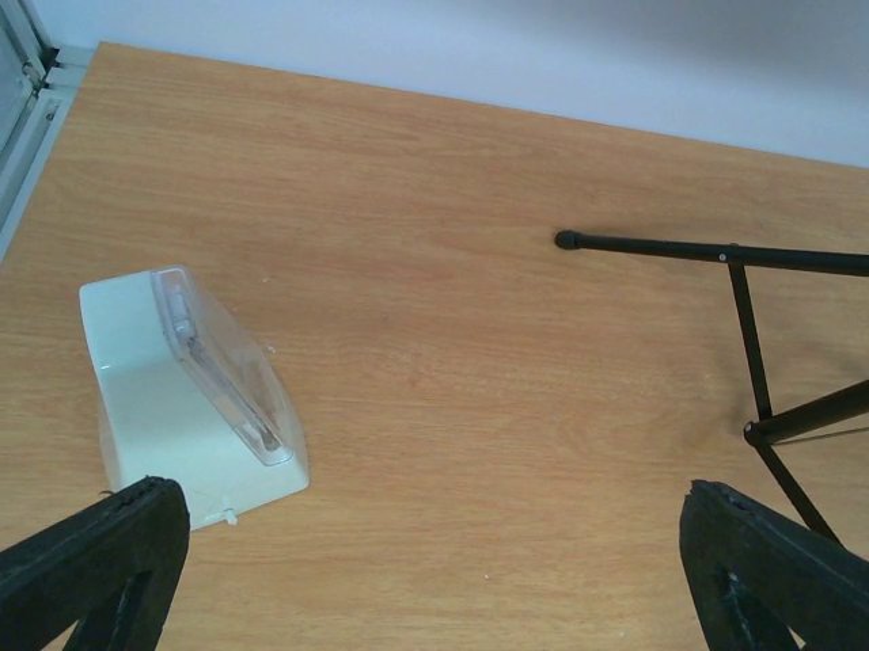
Please report the distance between the fingertips and the black music stand at (846, 403). Answer in a sentence.
=> Right now, the black music stand at (846, 403) is 369 mm from the gripper tips.
